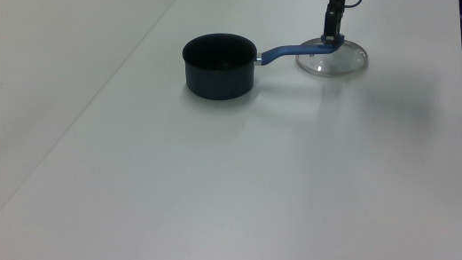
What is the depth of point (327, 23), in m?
1.21
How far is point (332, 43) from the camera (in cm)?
125.8
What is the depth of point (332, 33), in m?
1.23
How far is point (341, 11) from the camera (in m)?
1.23
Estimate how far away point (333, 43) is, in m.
1.27
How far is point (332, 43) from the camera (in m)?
1.26
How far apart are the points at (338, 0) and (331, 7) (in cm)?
2.2
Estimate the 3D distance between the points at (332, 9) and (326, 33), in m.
0.05
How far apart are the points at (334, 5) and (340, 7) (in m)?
0.02
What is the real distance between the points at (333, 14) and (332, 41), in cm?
8.0
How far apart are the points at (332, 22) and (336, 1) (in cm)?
4.7
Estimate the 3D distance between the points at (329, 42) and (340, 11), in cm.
7.4
